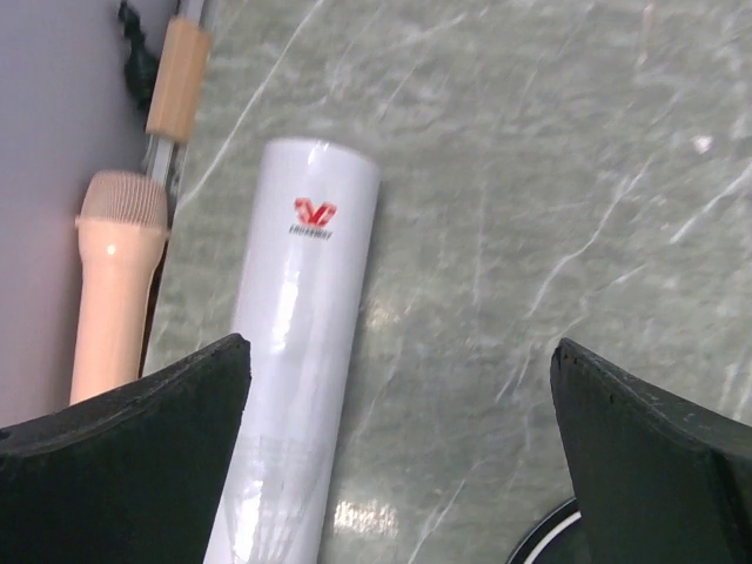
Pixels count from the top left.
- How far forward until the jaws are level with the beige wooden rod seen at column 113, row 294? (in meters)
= 0.094
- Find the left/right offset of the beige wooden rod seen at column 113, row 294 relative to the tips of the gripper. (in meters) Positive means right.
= -0.170
